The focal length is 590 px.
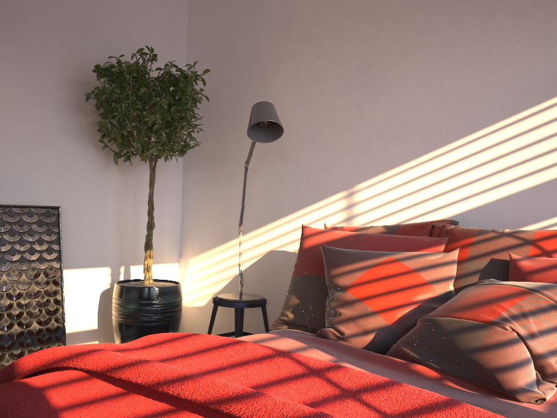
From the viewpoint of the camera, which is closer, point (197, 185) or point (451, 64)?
point (451, 64)

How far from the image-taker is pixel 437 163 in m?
3.11

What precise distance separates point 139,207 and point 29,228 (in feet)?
2.97

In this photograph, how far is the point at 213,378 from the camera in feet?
4.45

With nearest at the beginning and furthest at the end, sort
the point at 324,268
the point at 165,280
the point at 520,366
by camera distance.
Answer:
the point at 520,366 → the point at 324,268 → the point at 165,280

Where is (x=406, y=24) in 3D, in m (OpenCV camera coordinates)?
(0.70, -1.01, 3.25)

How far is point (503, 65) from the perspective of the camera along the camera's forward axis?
2.90m

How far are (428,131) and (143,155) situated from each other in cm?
169

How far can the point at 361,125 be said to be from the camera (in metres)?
3.42

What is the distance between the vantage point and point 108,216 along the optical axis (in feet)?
13.0

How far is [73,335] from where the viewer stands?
377 cm

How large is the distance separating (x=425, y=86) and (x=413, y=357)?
5.50 feet

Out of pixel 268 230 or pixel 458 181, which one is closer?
pixel 458 181

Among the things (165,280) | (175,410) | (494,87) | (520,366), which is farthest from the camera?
(165,280)

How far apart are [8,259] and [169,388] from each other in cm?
225

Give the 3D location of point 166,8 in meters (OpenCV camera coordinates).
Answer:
(-0.80, -1.43, 4.28)

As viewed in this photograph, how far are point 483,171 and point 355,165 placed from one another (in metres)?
0.76

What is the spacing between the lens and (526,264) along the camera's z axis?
231cm

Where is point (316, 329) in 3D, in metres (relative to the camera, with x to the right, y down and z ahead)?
(0.17, 0.53, 2.58)

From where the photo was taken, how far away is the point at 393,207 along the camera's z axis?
10.7 feet

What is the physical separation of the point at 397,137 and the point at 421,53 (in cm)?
46

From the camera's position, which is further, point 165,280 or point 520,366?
point 165,280

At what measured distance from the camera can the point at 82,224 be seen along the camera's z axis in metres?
3.81
